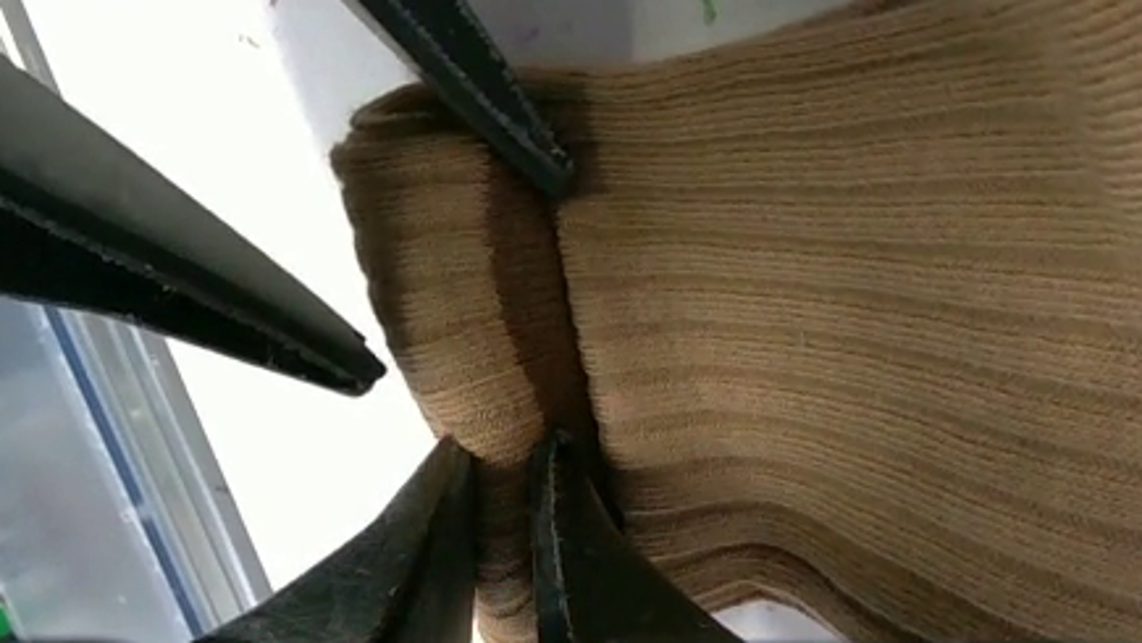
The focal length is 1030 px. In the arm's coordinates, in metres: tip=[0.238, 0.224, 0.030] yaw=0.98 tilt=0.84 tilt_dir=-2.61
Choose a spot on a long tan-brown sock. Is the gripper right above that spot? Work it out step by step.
Long tan-brown sock: pixel (938, 297)
Spot straight below the gripper: (566, 423)
Error right in the picture ≈ 0.051 m
Error up in the picture ≈ 0.042 m
Picture right, in the arm's axes = (cos(yaw), sin(yaw)) = (cos(0.98), sin(0.98)) = (0.557, 0.830)
Picture up, in the arm's axes = (-sin(yaw), cos(yaw)) = (-0.830, 0.557)
Move = error right × picture right + error up × picture up = 0.051 × (0.557, 0.830) + 0.042 × (-0.830, 0.557) = (-0.006, 0.066) m
New position = tip + move = (0.238, 0.224) + (-0.006, 0.066) = (0.232, 0.290) m
Length of the move = √((-0.006)² + 0.066²) = 0.066 m
Lined up (within 0.02 m)? 0.066 ≥ 0.02, so no
